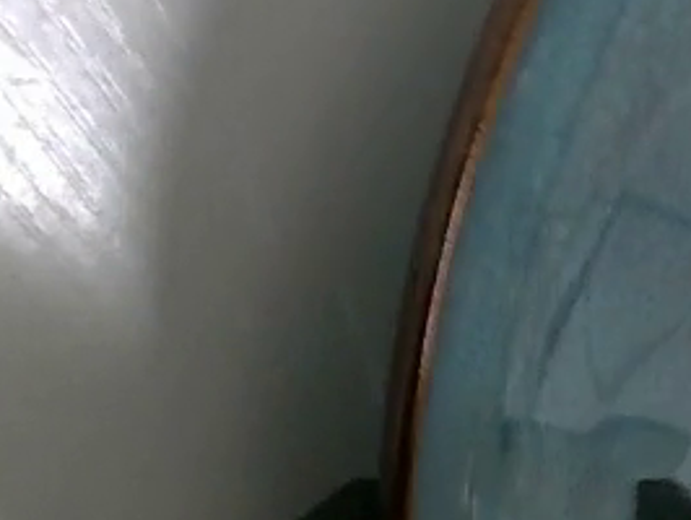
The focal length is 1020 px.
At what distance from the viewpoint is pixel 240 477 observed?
13.3 centimetres

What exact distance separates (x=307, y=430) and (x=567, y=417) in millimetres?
47

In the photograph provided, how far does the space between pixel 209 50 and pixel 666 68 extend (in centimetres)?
7.2

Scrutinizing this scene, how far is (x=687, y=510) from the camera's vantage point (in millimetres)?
116

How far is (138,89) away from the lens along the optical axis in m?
0.112

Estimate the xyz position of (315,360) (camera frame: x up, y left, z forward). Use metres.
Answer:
(-0.013, 0.004, 0.137)

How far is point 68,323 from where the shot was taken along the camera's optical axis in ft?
0.368

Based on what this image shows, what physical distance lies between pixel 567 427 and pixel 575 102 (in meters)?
0.057

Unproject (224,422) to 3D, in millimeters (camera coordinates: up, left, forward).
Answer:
(-20, 14, 129)

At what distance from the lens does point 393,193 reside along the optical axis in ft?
0.453

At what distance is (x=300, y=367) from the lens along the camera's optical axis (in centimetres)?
13.5

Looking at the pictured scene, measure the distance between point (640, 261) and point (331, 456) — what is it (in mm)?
63

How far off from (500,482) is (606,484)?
0.040 m

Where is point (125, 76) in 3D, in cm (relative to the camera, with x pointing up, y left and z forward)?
(1.8, 2.1, 11.1)

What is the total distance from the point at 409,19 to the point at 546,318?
4.7 centimetres

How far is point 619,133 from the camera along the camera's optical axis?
0.149m

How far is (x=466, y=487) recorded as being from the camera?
13.5 cm

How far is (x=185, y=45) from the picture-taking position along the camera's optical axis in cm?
11.4
